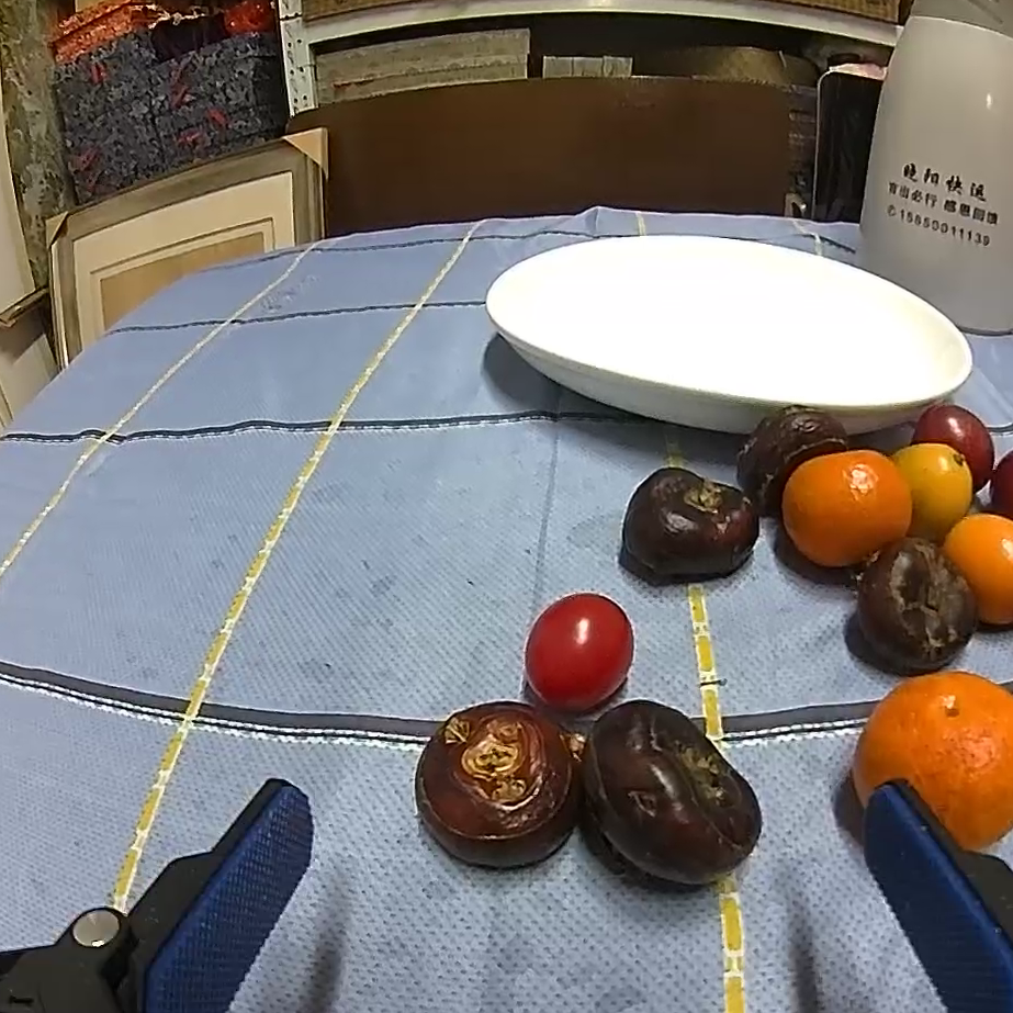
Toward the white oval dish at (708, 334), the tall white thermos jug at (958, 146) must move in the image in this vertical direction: down.
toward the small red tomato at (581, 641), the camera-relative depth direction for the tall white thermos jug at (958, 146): closer
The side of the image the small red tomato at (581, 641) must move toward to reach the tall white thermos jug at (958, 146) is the right.
